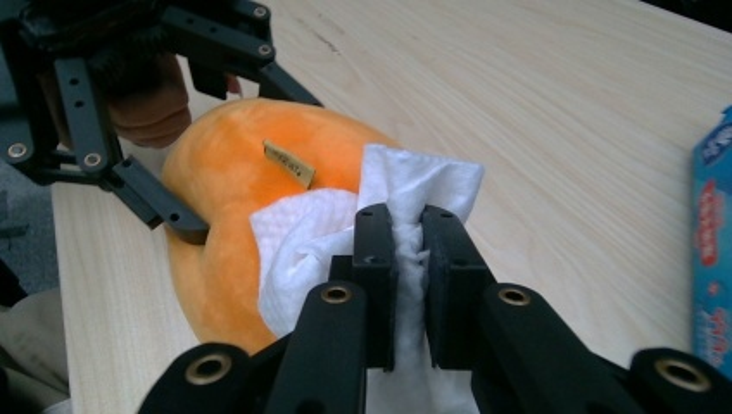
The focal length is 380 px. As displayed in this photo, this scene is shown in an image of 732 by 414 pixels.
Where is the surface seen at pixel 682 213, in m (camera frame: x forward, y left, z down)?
(0.233, -0.198, 0.004)

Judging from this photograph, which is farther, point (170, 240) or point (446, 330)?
point (170, 240)

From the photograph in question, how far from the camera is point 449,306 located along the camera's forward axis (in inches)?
2.89

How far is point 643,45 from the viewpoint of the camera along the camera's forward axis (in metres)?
0.36

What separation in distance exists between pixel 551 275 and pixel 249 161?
17.4 centimetres

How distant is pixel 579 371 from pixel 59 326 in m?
0.36

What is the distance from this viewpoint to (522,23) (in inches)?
15.62

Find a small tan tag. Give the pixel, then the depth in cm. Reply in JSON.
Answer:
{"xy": [289, 161], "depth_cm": 11.2}

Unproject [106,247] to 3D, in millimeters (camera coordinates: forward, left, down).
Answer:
(233, 162, 25)

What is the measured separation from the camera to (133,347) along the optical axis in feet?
0.63

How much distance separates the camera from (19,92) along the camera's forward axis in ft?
0.45

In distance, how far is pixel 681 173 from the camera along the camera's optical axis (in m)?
0.25

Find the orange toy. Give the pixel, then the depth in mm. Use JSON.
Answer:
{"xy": [225, 207], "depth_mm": 132}

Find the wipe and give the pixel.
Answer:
(346, 228)

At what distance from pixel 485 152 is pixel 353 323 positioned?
24.0 centimetres

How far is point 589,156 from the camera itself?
268 mm

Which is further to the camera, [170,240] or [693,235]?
[693,235]

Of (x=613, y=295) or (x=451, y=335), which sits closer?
(x=451, y=335)

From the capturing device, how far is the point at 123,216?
248mm

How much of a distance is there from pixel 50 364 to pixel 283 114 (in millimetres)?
285
